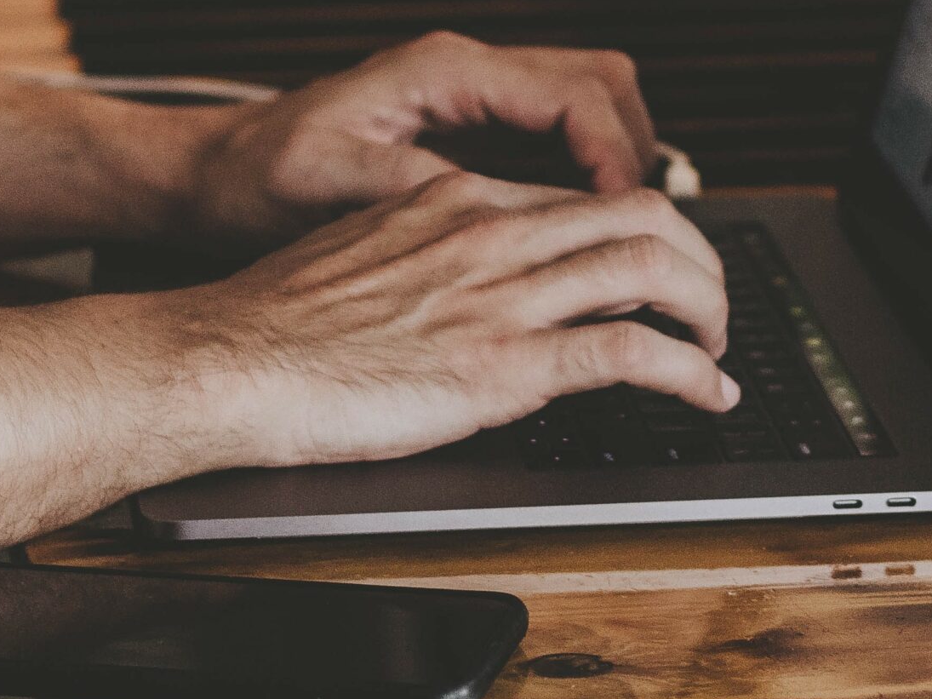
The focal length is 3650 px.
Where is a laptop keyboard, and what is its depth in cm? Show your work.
Position in the image: (754, 358)
Opposite edges: (523, 459), (832, 350)
Size in pixels = √((832 - 523)² + (459 - 350)²) = 328 px
Physical size ≈ 8.7 cm
Distance = focal length × physical size / size in pixels = 3650 × 8.7 / 328 = 96.8 cm
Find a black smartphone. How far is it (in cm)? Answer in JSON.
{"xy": [201, 640], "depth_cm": 86.3}
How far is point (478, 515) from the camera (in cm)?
92.4
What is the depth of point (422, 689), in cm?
83.8
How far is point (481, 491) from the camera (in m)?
0.934
